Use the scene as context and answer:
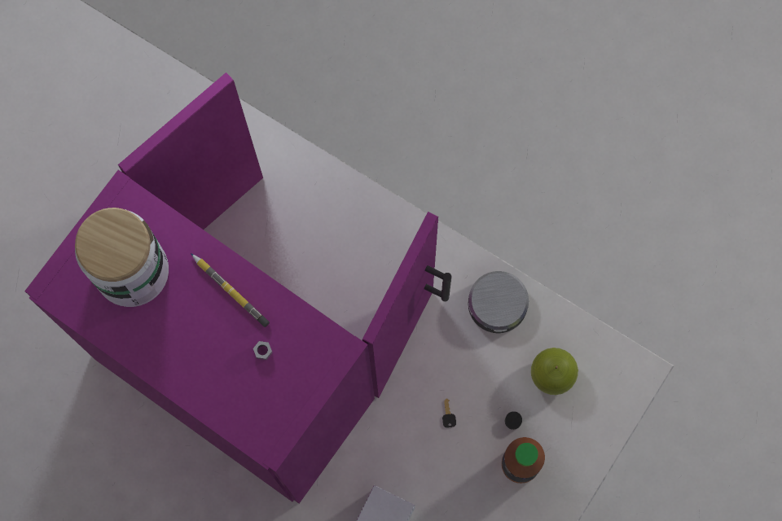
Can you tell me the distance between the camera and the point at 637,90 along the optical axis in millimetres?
3533

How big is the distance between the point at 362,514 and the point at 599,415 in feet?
1.197

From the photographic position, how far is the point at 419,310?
8.058 ft

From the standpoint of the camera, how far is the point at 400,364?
250.1cm

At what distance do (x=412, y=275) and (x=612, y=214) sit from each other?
1426mm

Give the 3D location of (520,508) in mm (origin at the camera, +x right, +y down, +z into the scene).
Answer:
(181, 346, 2456)

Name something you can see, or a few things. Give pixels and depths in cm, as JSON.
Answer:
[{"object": "jar", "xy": [121, 256], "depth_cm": 192.4}, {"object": "can", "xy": [498, 302], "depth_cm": 248.3}]

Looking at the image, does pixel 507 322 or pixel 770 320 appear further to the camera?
pixel 770 320

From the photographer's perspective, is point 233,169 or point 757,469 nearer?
point 233,169

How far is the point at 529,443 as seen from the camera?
7.694 ft

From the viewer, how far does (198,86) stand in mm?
2593

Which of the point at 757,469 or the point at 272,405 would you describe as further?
the point at 757,469

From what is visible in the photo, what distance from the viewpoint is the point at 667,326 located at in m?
3.429

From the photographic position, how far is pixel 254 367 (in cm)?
204.4

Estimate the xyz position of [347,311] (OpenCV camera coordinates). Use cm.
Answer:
(-6.2, 7.3, 251.8)

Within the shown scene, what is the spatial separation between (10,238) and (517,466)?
0.804 meters

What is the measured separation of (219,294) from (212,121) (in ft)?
0.803

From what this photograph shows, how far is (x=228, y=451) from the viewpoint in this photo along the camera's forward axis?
2309 mm
